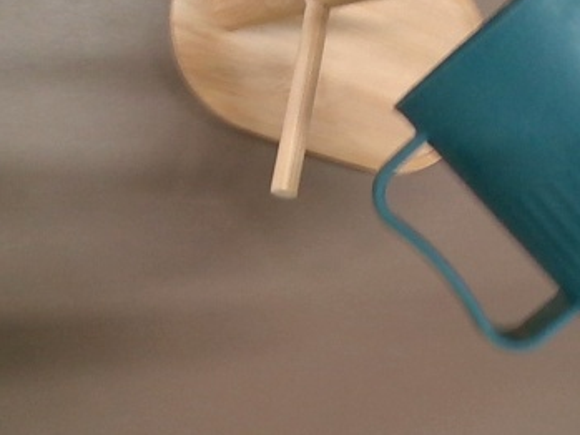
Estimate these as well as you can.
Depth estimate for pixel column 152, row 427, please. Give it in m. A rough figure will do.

Roughly 0.40 metres.

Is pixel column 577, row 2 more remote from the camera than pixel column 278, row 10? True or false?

False.

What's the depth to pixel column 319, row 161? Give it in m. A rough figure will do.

Roughly 0.41 metres.

